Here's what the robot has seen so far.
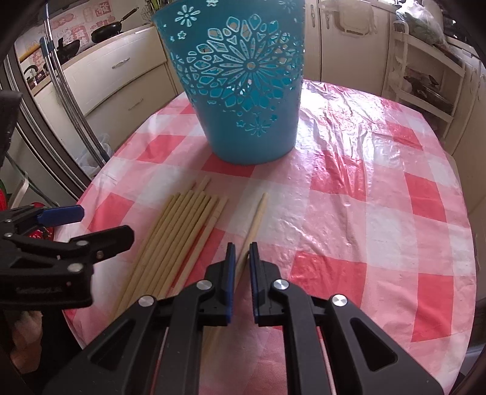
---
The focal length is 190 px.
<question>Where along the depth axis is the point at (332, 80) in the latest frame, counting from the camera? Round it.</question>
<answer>79 cm</answer>
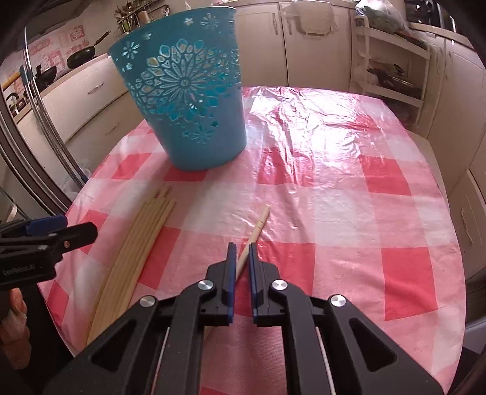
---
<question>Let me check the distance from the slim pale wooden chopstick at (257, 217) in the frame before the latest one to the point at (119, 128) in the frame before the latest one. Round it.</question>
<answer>124 cm</answer>
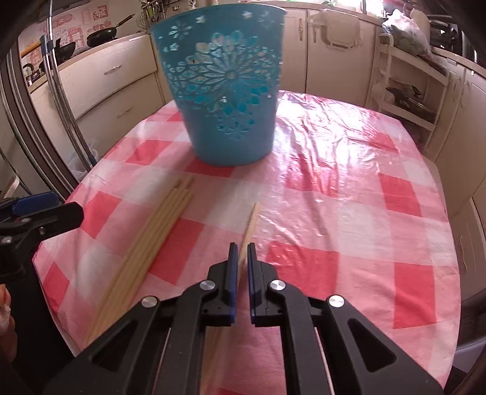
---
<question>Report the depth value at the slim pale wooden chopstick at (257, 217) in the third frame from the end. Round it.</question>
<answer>15 cm</answer>
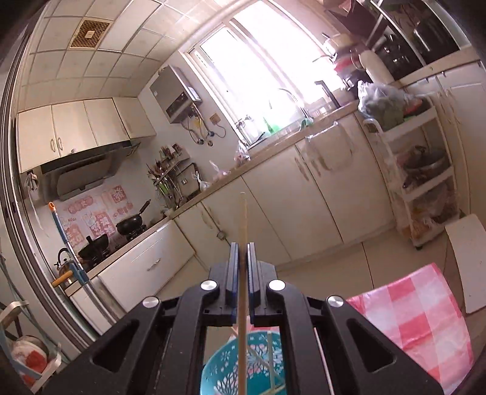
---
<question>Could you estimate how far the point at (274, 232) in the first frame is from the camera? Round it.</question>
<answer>14 cm</answer>
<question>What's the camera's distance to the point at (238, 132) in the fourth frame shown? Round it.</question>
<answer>158 cm</answer>
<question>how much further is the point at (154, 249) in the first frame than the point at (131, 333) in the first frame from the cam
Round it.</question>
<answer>9 cm</answer>
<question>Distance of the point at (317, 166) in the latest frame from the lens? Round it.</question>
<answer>92 cm</answer>
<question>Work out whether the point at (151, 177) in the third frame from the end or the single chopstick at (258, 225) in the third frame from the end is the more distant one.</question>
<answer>the point at (151, 177) in the third frame from the end</answer>
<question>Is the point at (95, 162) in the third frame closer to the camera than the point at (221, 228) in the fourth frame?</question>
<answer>yes</answer>
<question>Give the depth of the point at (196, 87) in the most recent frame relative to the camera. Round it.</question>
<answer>150 cm</answer>
